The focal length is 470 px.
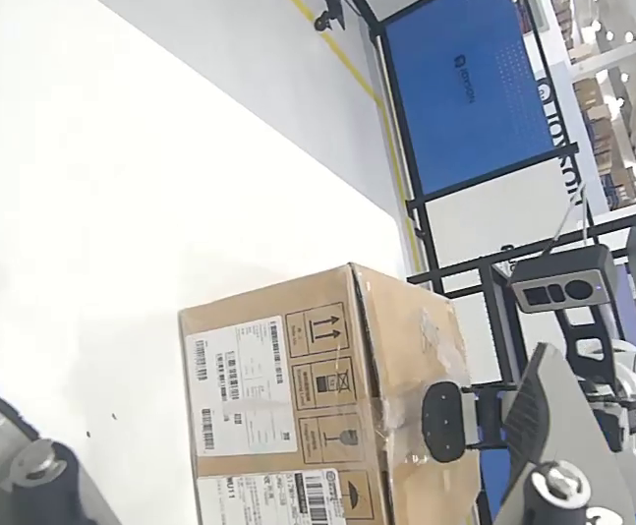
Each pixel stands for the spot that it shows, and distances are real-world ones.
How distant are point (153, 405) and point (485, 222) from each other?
10.816ft

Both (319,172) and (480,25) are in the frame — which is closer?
(319,172)

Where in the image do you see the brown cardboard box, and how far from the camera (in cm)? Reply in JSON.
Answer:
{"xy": [294, 434], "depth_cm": 32.6}

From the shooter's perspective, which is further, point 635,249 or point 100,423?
point 635,249

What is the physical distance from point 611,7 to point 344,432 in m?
5.832

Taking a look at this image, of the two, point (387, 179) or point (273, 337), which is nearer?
point (273, 337)

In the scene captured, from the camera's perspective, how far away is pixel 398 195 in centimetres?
355.4

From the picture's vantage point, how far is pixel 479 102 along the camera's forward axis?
349.5 centimetres

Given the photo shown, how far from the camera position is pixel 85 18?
400 mm

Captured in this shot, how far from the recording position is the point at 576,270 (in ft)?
1.074

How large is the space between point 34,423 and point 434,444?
0.874 ft

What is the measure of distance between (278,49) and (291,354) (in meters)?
2.321

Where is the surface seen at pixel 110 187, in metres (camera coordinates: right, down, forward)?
(-0.162, -0.059, 0.373)

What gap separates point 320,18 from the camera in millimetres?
2906

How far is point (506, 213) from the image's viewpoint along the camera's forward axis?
3.298m

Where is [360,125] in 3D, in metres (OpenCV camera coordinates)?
(0.271, -0.875, 3.181)

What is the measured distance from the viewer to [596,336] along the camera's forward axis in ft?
1.158

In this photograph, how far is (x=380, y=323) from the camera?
13.64 inches
